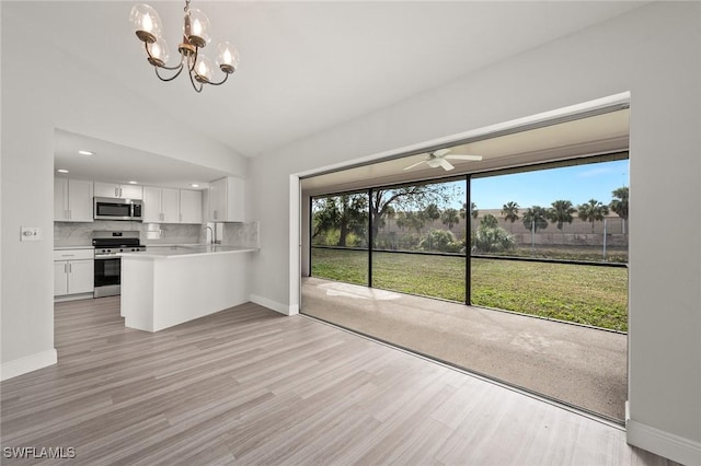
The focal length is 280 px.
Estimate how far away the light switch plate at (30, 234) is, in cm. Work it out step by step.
Edge pixels: (19, 234), (41, 234)
Real size ≈ 18.1 cm
Size in pixels = 41 - 19 = 22 px
Distance from the camera = focal length · real size / size in pixels = 280 · 18.1 / 22 = 230.4 cm
